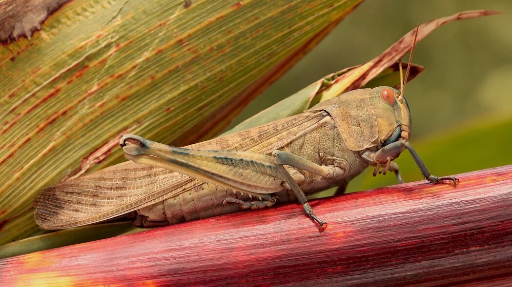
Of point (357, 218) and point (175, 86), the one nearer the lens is point (357, 218).
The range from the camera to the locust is 10 cm.
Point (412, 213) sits 8 cm from the camera.
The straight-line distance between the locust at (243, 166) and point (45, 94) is 3 cm.
